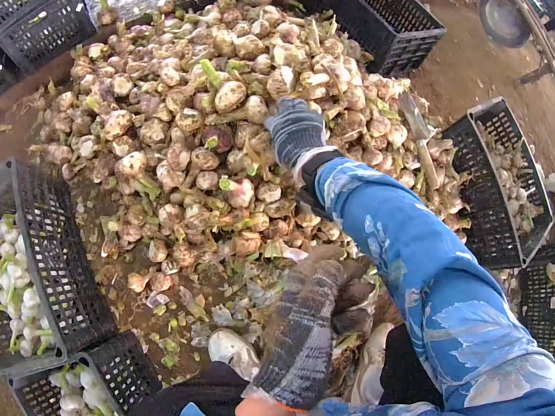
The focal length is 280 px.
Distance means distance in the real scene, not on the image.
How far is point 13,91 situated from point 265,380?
1.180m

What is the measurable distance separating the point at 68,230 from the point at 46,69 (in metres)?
0.610

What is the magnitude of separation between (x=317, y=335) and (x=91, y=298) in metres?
0.593

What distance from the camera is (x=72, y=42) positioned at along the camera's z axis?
59.3 cm

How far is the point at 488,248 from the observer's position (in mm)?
726

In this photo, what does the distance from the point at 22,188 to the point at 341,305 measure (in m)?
0.611

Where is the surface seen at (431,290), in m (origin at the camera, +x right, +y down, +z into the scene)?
(0.130, 0.066, 0.199)

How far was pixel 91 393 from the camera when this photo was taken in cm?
42.5

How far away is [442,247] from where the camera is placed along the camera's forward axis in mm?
201

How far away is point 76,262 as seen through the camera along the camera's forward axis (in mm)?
532

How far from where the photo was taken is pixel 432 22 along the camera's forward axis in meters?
0.683

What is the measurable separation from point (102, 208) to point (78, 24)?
0.606 metres

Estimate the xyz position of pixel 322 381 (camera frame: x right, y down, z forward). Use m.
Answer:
(0.039, 0.131, 0.181)

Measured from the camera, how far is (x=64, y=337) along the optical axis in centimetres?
35.7

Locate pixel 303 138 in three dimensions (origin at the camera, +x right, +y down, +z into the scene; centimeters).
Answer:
(4.0, -10.2, 40.4)

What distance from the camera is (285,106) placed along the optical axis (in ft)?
1.377

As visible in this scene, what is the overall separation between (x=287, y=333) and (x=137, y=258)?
0.543 metres

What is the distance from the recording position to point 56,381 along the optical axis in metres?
0.421
